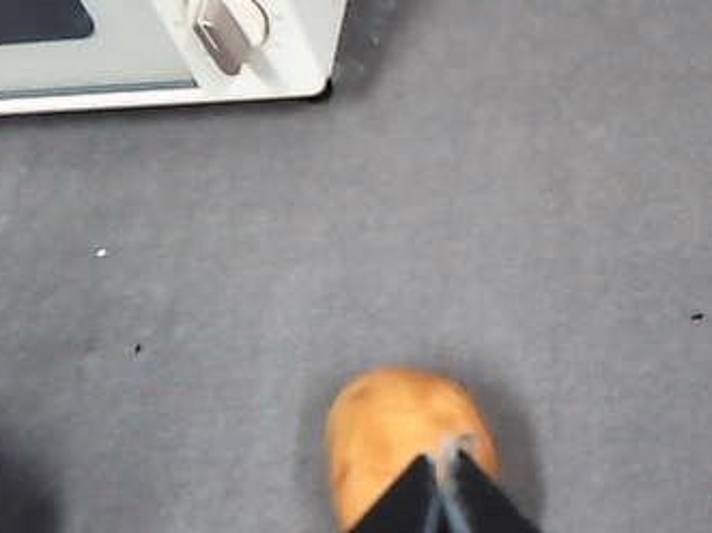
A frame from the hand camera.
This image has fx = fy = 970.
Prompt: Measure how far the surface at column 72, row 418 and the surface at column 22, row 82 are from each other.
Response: ~17.9 cm

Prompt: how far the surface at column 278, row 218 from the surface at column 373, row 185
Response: They're about 4.8 cm apart.

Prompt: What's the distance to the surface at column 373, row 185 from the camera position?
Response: Roughly 47.2 cm.

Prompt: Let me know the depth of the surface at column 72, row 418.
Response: The depth is 44.3 cm.

